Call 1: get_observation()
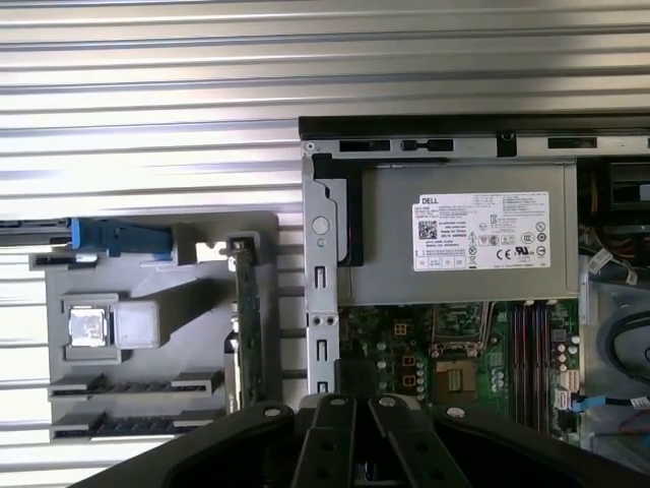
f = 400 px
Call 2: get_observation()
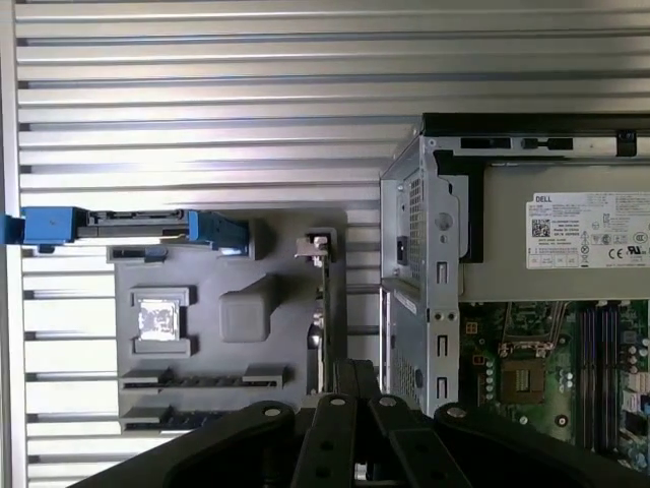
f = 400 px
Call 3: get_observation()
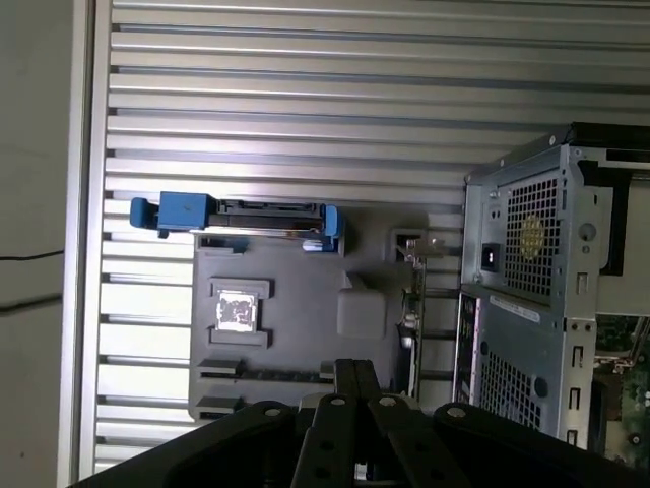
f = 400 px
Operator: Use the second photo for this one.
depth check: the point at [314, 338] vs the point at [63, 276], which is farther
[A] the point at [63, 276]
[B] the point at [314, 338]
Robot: A
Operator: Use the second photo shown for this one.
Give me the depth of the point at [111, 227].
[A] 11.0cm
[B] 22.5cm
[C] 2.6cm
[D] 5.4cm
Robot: B
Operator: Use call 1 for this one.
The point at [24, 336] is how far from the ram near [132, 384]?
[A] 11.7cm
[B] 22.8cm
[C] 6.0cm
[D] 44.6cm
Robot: A
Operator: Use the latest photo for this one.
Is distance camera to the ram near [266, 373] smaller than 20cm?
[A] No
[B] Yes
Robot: A
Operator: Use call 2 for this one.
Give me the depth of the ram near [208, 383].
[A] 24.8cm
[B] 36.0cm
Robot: B
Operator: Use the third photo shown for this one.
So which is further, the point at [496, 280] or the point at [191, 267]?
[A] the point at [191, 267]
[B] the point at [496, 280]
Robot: A
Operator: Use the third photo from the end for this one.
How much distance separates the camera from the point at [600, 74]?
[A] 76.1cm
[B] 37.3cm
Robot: B
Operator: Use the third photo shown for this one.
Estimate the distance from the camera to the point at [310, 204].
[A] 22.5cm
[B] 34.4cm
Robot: A
